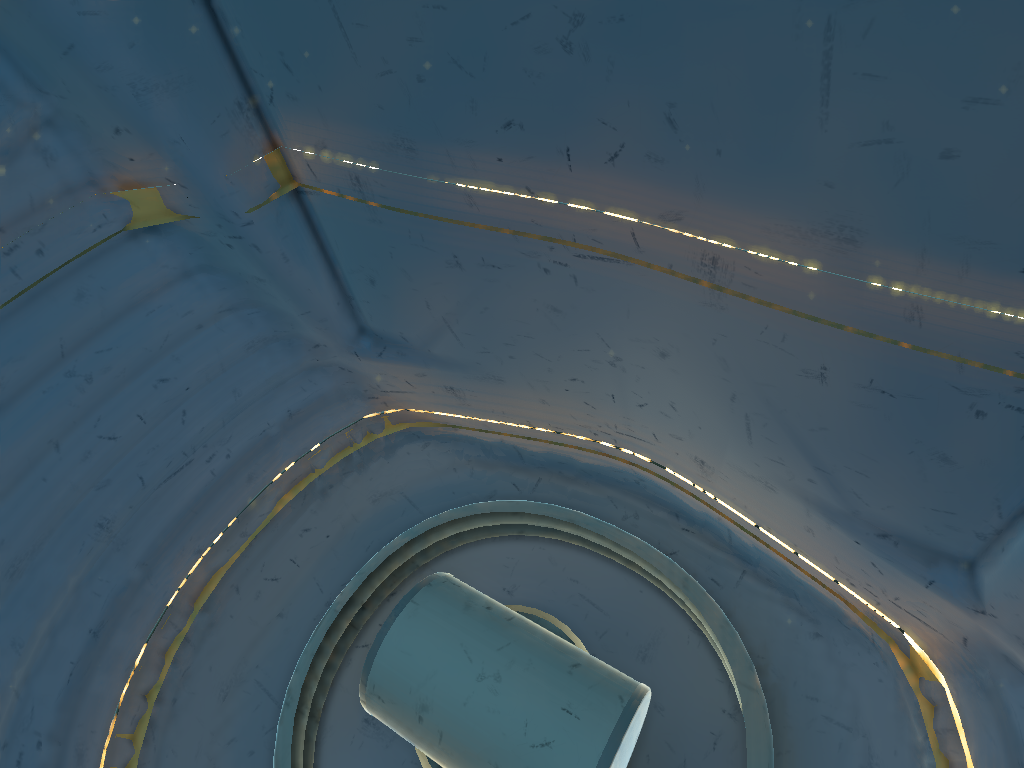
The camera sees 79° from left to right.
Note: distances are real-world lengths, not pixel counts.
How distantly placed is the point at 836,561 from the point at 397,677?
243 millimetres

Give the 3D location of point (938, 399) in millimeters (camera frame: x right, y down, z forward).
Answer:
(143, 5, 210)

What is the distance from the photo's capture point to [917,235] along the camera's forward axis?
6.89 inches

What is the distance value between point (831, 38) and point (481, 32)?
106 millimetres

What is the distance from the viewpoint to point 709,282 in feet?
0.76

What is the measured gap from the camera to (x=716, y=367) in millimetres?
271

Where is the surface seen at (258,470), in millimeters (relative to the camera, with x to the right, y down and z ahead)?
(-180, 62, 445)

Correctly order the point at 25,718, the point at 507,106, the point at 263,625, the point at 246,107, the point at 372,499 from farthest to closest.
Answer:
1. the point at 372,499
2. the point at 263,625
3. the point at 25,718
4. the point at 246,107
5. the point at 507,106

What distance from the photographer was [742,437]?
30.3cm

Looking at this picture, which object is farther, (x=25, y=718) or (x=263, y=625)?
(x=263, y=625)

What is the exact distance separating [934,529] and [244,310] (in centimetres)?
37.8

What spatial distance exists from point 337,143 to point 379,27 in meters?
0.07

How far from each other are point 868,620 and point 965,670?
0.193 feet

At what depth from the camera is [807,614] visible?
41.1 centimetres

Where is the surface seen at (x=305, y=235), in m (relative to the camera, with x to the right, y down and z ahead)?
(-0.114, -0.082, 0.345)

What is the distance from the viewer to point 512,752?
1.001ft

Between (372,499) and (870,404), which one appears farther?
(372,499)

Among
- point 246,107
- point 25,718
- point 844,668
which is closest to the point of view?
point 246,107

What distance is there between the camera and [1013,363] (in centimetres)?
18.7

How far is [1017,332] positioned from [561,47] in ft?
0.52

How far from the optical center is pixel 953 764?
1.002ft

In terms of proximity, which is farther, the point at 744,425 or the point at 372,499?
the point at 372,499

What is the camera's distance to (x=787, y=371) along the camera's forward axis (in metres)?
0.24
